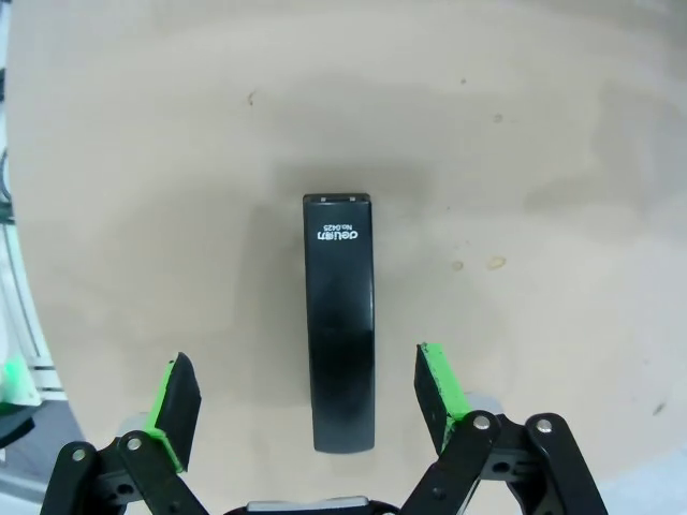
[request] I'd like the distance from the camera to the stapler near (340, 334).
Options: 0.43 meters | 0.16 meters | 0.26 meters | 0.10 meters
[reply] 0.16 meters
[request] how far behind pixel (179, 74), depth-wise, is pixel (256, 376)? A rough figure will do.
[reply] 0.04 meters
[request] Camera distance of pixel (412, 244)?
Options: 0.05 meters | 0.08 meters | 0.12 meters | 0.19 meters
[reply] 0.19 meters
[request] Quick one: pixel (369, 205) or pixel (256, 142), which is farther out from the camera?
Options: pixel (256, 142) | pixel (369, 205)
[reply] pixel (256, 142)
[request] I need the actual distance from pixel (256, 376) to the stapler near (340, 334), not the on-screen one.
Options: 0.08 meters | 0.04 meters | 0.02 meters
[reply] 0.08 meters
